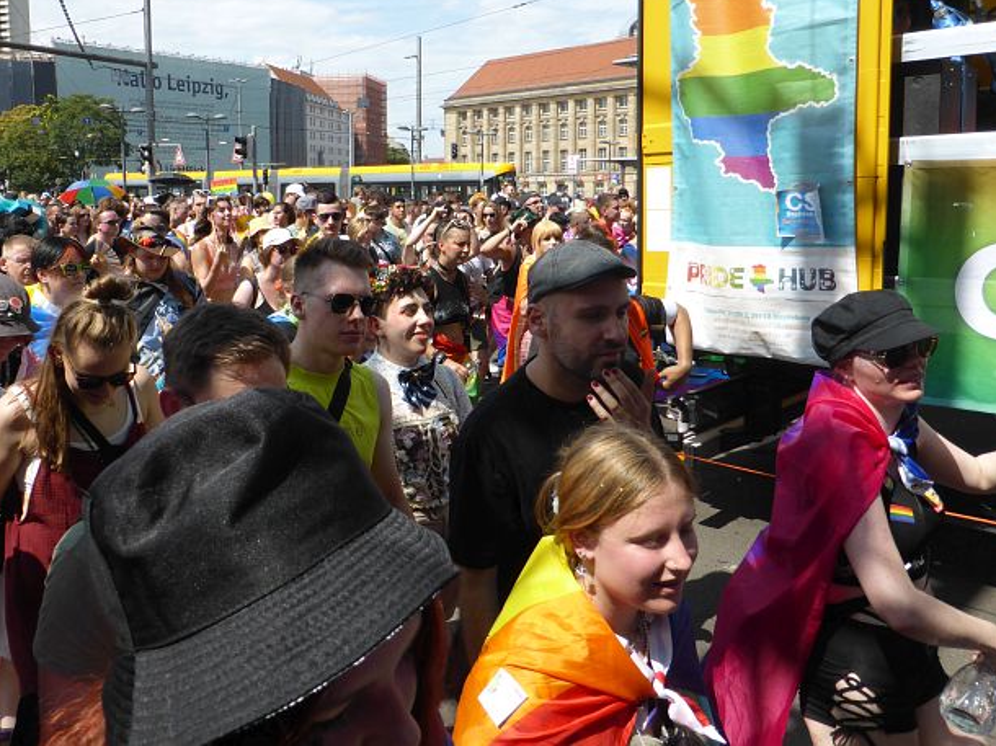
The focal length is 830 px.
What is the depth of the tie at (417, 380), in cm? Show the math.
Endpoints: (419, 364), (419, 410)
Actual size ≈ 11.7 cm
Apparent size = 410 − 364 = 46 px
Distance = focal length × actual size ÷ apparent size = 830 × 11.7 ÷ 46 = 211.1 cm
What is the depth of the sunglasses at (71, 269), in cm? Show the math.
Endpoints: (53, 270), (90, 269)
Actual size ≈ 13.8 cm
Apparent size = √((90 − 53)² + (270 − 269)²) = 37 px
Distance = focal length × actual size ÷ apparent size = 830 × 13.8 ÷ 37 = 309.6 cm
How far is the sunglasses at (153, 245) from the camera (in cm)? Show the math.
Endpoints: (134, 241), (171, 246)
Actual size ≈ 17.3 cm
Apparent size = √((171 − 134)² + (246 − 241)²) = 37 px
Distance = focal length × actual size ÷ apparent size = 830 × 17.3 ÷ 37 = 388.1 cm
